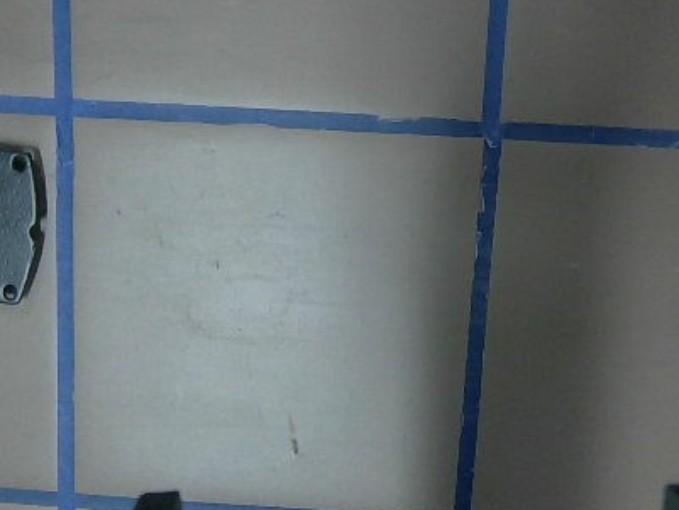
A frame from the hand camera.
how far away is the spot at column 156, row 356 from the camera in this shot
In cm, please.
=> Approximately 46.8 cm.
From where this photo was taken, how far away is the spot at column 639, row 478? In cm, please.
=> Approximately 46.7 cm.
depth from camera for the spot at column 49, row 504
In cm, please.
=> Approximately 49.1 cm.
Find the distance between the spot at column 253, row 449 and the camera. In cm, please.
=> Approximately 47.6 cm.
Depth estimate for the spot at column 80, row 498, please. In cm, please.
=> Approximately 48.9 cm.
what is distance of the spot at column 100, row 72 to the camera
In cm, please.
=> Approximately 43.5 cm.
